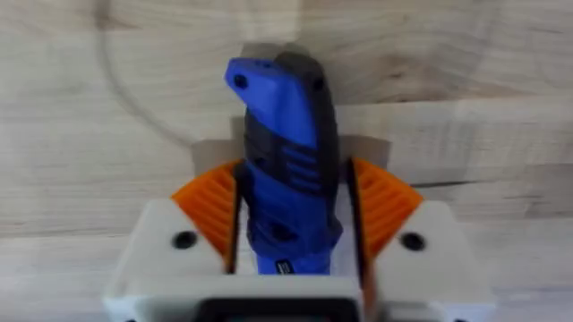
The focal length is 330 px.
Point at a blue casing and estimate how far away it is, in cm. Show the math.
Position in the image: (295, 231)
Edge pixels: (247, 170), (337, 157)
Size in pixels = √((337 − 247)² + (170 − 157)²) = 91 px
Physical size ≈ 4.5 cm
Depth = focal length × physical size ÷ size in pixels = 330 × 4.5 ÷ 91 = 16.3 cm
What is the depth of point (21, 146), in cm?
19.3
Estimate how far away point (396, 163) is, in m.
0.200
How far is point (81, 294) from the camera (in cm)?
26.8
